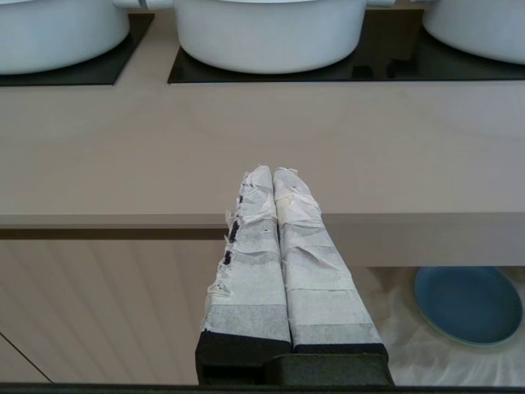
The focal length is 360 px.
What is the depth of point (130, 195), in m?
0.35
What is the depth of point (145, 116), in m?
0.46
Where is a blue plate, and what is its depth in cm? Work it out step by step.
Pixel: (467, 303)
Edges: (418, 306), (522, 306)
Span in pixels = 522 - 418 = 104 px
Actual span ≈ 19.2 cm
Depth = focal length × actual span / span in pixels = 360 × 19.2 / 104 = 66.5 cm
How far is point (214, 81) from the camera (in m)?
0.52
